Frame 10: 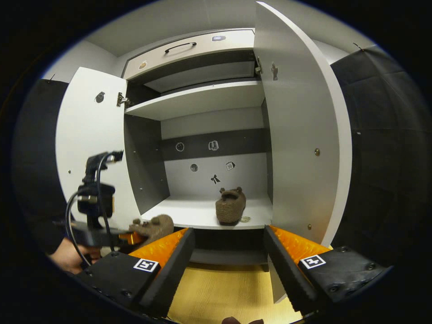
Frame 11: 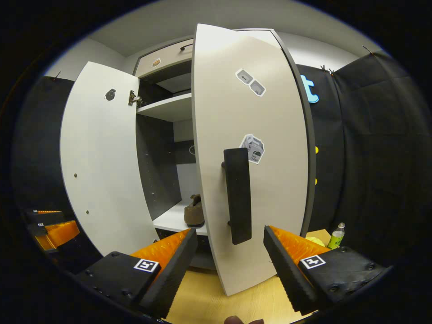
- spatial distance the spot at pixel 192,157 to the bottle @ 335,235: 828 millimetres
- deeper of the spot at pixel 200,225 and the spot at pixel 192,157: the spot at pixel 192,157
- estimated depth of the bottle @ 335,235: 408 millimetres
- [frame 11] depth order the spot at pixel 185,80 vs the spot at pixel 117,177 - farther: the spot at pixel 185,80
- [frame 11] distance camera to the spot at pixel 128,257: 64 millimetres
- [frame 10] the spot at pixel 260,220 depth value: 395 millimetres
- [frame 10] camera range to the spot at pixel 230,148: 655 millimetres
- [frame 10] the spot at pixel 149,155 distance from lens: 598 millimetres
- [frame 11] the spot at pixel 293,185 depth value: 297 millimetres
